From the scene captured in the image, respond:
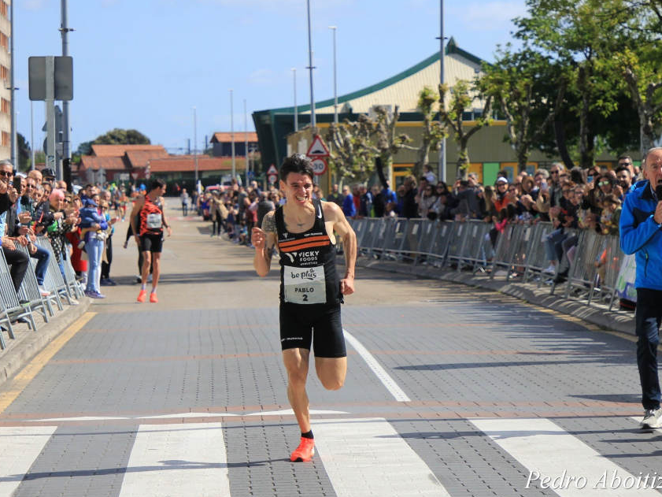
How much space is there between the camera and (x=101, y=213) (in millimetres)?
22734

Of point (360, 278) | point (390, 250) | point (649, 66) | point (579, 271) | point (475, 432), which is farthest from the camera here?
point (649, 66)

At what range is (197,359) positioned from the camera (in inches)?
489

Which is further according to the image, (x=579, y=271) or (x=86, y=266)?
(x=86, y=266)

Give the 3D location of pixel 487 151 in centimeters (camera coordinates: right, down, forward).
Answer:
(891, -551, 7061)

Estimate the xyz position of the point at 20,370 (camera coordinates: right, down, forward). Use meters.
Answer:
(-2.98, 1.17, 11.94)

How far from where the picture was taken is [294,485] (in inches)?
261

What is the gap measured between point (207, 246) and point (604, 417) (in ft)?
117

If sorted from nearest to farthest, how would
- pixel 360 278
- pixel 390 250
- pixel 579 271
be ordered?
1. pixel 579 271
2. pixel 360 278
3. pixel 390 250

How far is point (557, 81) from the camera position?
2078 inches

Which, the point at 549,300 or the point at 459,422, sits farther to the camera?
the point at 549,300

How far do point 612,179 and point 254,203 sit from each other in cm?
2889

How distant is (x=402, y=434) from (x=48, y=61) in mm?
15527

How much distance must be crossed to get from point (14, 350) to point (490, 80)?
36.4 metres

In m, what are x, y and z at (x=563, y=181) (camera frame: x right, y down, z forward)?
(3.61, -1.04, 19.25)

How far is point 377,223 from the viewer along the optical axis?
31.8 metres

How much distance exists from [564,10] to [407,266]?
20.9m

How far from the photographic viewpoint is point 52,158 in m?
23.3

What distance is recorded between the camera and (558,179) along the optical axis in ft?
64.9

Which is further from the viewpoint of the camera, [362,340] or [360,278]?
[360,278]

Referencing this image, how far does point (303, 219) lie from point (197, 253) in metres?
31.4

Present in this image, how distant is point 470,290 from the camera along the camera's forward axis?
71.5 ft

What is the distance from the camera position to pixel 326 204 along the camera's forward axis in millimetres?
7570
